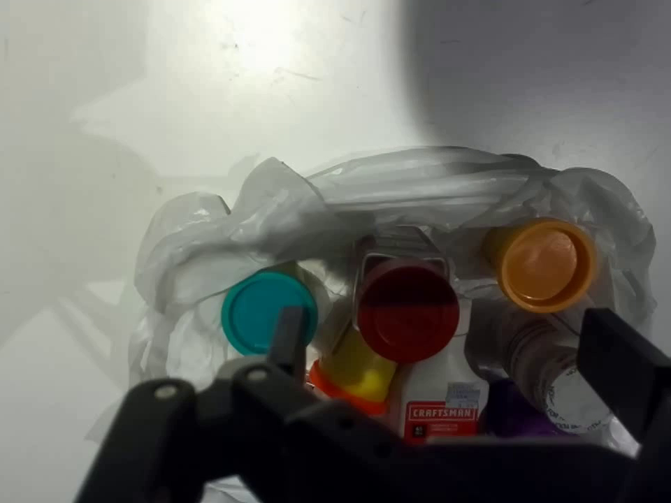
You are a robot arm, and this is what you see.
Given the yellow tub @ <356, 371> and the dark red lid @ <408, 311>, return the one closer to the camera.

The dark red lid is closest.

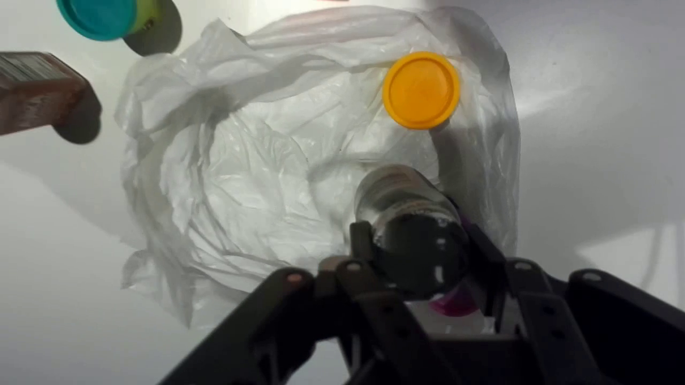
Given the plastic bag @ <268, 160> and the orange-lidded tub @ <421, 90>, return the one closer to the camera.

The orange-lidded tub is closest.

